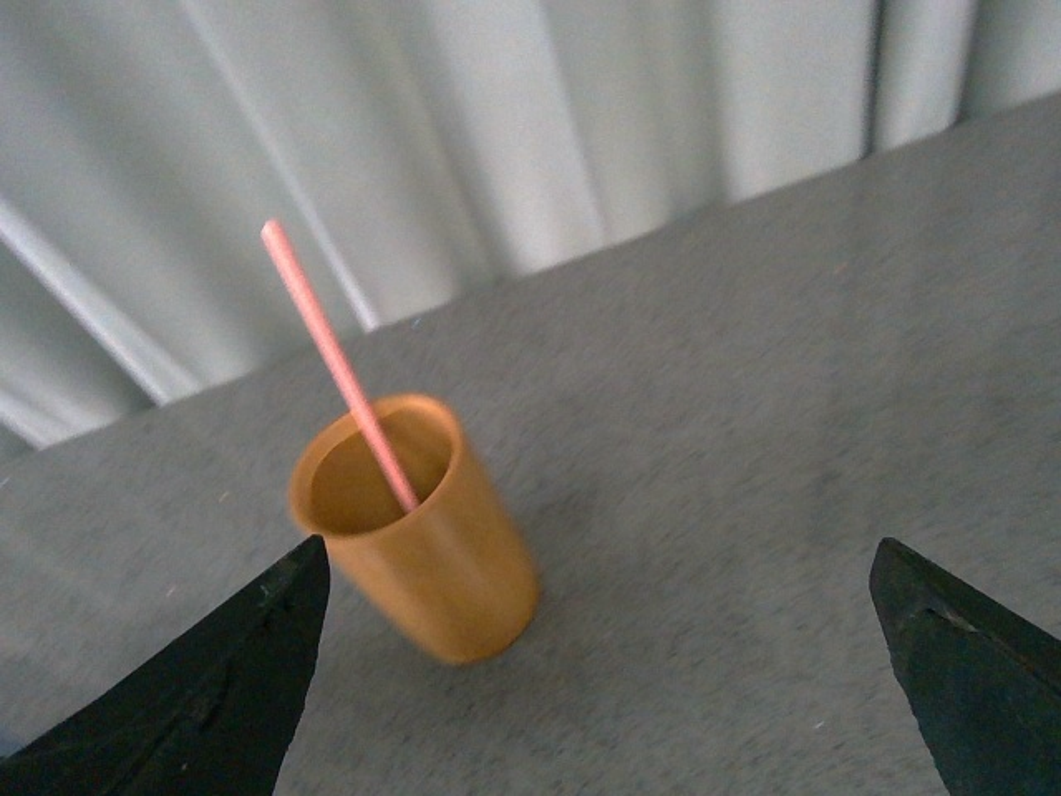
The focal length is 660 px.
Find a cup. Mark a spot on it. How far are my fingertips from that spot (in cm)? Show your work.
Where the fingertips would meet: at (583, 555), depth ≈ 10.0 cm
Cup: at (448, 567), depth ≈ 29.2 cm
Forward = object depth - fingertip depth = 29.2 - 10.0 = 19.2 cm
Right of the fingertips ≈ -4.5 cm
Down from the fingertips ≈ 4.9 cm
Total distance = √(forward² + right² + down²) = √(19.2² + (-4.5)² + 4.9²) = 20.3 cm
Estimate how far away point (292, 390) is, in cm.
55.9
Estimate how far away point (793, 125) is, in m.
0.531
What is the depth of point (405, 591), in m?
0.294
